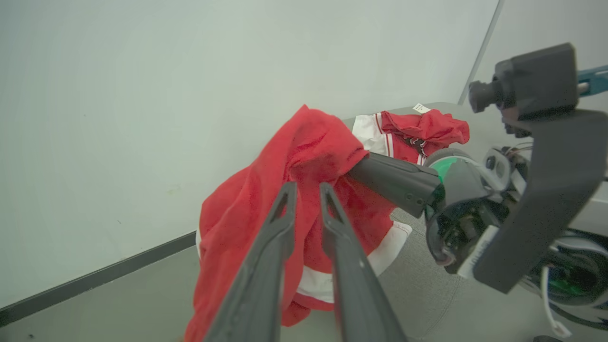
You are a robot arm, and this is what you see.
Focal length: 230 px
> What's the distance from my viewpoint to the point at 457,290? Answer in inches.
Maybe 14.9 in.
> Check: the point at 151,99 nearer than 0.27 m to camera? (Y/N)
N
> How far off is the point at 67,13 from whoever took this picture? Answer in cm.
The depth is 32.4 cm.
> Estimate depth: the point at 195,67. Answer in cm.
I'd say 48.3 cm.
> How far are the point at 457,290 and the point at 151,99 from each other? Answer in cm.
About 67.0 cm.
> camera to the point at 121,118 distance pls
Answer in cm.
The camera is 44.4 cm from the point at 121,118.
